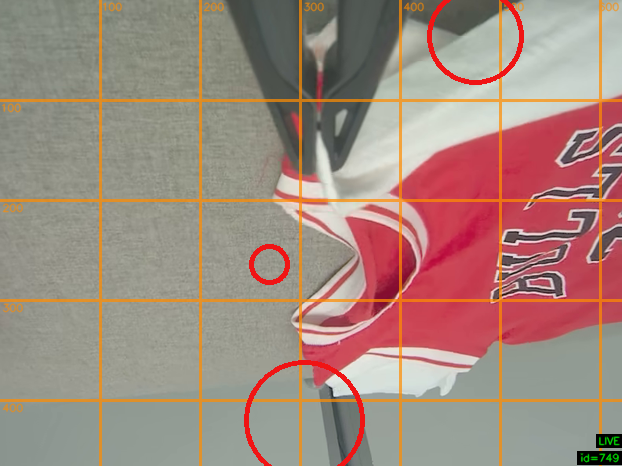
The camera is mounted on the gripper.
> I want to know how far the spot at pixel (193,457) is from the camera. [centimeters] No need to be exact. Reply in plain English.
In camera coordinates, the spot at pixel (193,457) has a depth of 59 centimetres.
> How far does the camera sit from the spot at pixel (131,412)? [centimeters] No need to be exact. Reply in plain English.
The estimated depth of the spot at pixel (131,412) from the camera is 62 centimetres.
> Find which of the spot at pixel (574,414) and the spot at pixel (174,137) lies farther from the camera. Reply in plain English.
Seen from the camera, of the spot at pixel (574,414) and the spot at pixel (174,137) the further one is the spot at pixel (574,414).
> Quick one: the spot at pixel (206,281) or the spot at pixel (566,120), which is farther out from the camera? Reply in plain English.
In terms of distance to the camera, between the spot at pixel (566,120) and the spot at pixel (206,281) the larger belongs to the spot at pixel (206,281).
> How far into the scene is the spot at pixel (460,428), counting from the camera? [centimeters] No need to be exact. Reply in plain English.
The z-distance from the camera to the spot at pixel (460,428) is 66 centimetres.
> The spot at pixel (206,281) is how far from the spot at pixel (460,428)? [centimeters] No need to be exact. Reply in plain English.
Measured in 3D, the distance from the spot at pixel (460,428) to the spot at pixel (206,281) is 60 centimetres.
